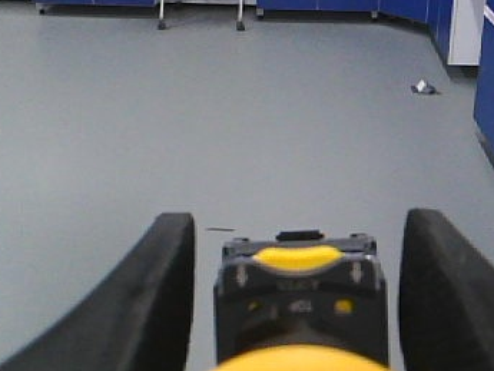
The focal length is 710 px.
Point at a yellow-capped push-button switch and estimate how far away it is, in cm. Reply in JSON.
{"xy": [275, 257], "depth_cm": 11.5}
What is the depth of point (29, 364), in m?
0.074
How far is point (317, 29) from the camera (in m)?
4.349
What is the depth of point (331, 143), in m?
2.778
